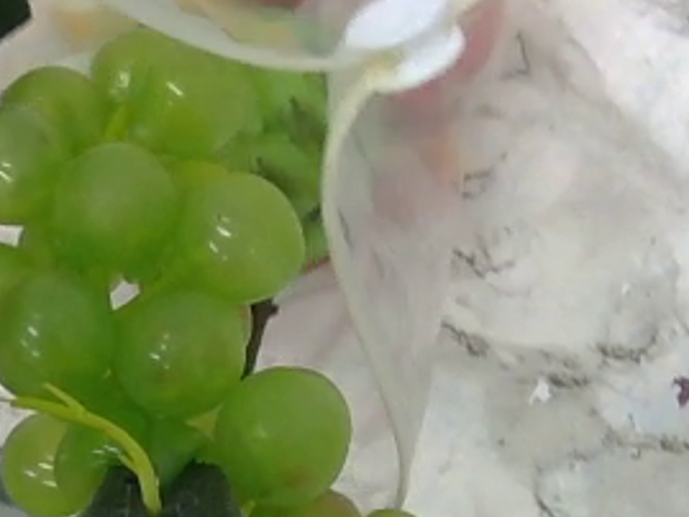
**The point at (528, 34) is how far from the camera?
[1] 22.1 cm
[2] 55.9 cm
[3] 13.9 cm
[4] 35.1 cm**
[4] 35.1 cm

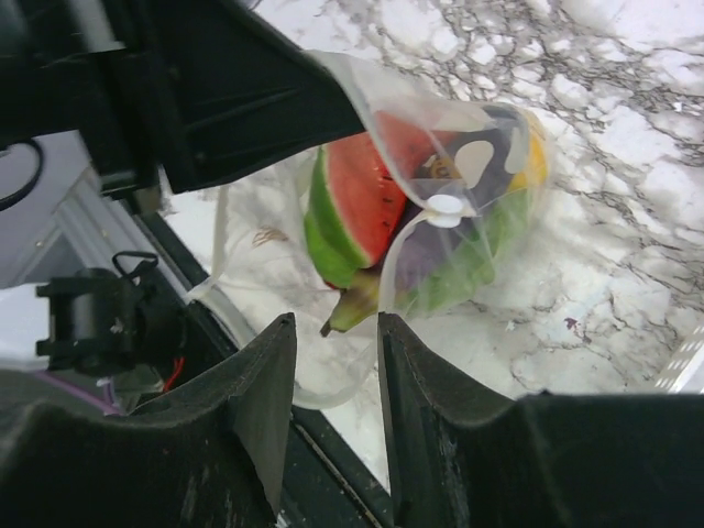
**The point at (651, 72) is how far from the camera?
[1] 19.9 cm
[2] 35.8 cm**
[2] 35.8 cm

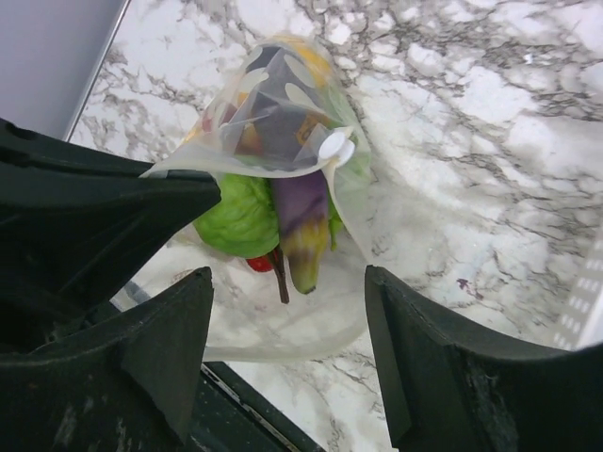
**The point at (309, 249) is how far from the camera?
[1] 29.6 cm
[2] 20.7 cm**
[2] 20.7 cm

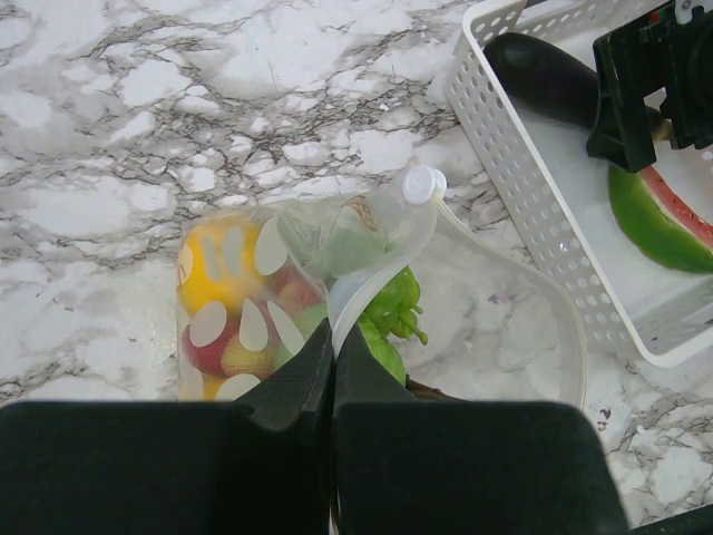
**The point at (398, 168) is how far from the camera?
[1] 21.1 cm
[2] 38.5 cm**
[2] 38.5 cm

